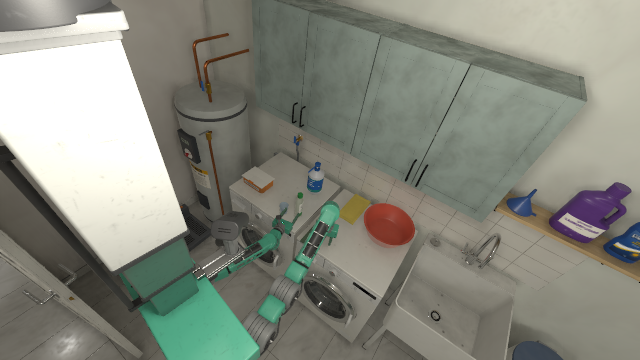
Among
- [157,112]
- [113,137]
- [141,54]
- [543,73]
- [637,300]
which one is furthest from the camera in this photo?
[157,112]

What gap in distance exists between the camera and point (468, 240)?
1690 mm

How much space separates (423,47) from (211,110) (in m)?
1.368

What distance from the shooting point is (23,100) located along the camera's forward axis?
11.74 inches

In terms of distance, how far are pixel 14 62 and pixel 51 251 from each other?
2.344 m

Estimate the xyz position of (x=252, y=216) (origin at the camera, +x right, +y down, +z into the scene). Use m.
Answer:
(-0.483, 0.261, 1.954)

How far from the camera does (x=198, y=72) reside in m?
1.911

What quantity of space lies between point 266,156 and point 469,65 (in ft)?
6.012

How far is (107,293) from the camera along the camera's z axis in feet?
6.936

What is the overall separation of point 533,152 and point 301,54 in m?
1.079

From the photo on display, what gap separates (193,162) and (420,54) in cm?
181.1

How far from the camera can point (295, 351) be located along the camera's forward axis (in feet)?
6.530

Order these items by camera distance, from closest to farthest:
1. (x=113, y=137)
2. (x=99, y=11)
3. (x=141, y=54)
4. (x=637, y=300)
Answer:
(x=99, y=11)
(x=113, y=137)
(x=637, y=300)
(x=141, y=54)

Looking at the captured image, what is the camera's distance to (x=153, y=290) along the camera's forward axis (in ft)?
2.109

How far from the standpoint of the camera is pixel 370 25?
1.172 metres

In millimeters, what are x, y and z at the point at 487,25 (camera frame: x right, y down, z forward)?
(678, -625, 1105)

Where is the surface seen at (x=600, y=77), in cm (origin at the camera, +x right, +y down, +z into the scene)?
(102.4, -37.4, 99.7)

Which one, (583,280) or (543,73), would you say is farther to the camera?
(583,280)

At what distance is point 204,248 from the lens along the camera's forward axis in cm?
248.6

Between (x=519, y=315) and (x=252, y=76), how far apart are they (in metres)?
2.457

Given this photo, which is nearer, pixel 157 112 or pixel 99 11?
pixel 99 11

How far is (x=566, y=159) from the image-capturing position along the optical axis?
3.888 ft

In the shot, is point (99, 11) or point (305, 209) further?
point (305, 209)
